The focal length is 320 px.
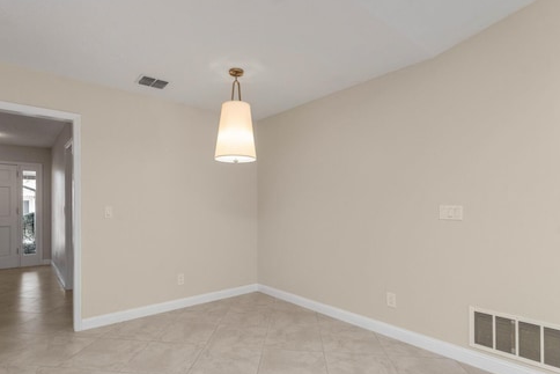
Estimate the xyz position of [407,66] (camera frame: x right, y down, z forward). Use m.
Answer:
(1.12, -1.06, 2.99)

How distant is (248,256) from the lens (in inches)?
175

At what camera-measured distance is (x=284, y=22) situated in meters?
2.27

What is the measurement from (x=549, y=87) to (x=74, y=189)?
389cm

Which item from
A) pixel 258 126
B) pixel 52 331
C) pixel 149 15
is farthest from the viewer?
pixel 258 126

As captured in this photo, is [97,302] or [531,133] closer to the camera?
[531,133]

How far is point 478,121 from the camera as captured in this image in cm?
253

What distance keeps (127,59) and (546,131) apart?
314 centimetres

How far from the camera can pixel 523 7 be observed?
2324 millimetres

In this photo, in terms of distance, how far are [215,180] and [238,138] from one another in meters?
1.63

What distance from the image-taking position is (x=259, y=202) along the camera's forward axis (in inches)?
179

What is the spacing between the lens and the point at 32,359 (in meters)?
2.31

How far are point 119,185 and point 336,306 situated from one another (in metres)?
2.68

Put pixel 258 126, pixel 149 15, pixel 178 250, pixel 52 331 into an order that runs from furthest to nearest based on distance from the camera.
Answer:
1. pixel 258 126
2. pixel 178 250
3. pixel 52 331
4. pixel 149 15

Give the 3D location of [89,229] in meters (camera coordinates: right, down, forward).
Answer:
(-1.93, 0.44, 3.06)

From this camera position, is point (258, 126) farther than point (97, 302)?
Yes

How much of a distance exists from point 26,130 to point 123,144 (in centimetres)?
313

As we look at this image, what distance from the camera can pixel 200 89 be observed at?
3.40 meters

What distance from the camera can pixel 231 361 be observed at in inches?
94.2

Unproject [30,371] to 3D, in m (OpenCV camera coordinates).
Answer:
(-1.85, 1.36, 2.14)

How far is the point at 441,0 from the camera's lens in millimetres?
2150

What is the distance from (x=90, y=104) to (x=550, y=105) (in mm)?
3772

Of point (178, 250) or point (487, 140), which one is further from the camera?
point (178, 250)
